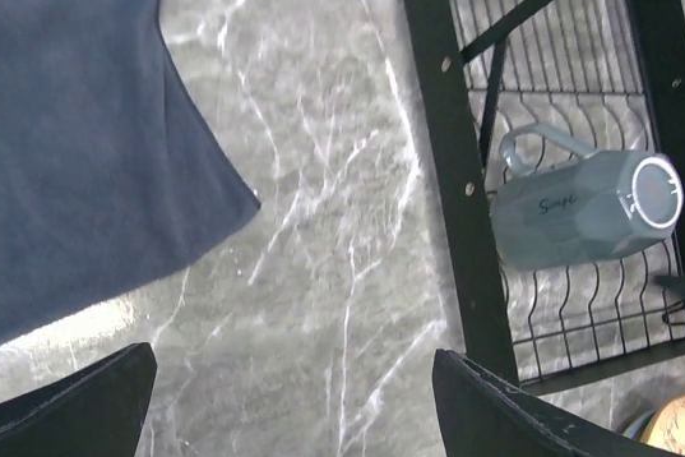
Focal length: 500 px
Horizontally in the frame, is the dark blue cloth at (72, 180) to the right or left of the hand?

left

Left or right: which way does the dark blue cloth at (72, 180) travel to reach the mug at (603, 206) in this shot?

right

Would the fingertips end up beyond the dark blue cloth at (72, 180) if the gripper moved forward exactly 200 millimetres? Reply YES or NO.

YES

